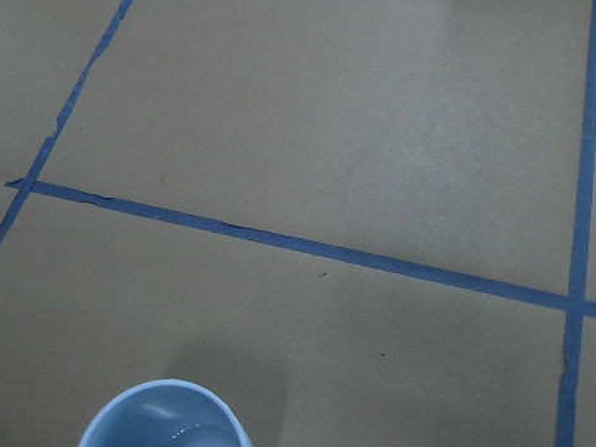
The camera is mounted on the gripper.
Which is at a greater distance from the camera, the surface at <584, 223> or the surface at <14, 44>? Answer: surface at <14, 44>
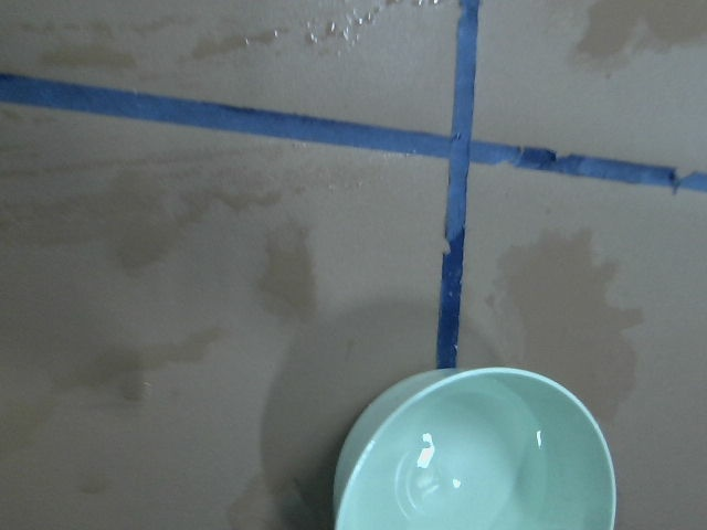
Which is at a greater distance from the camera, the surface at <646, 213> or the surface at <125, 188>? Answer: surface at <646, 213>
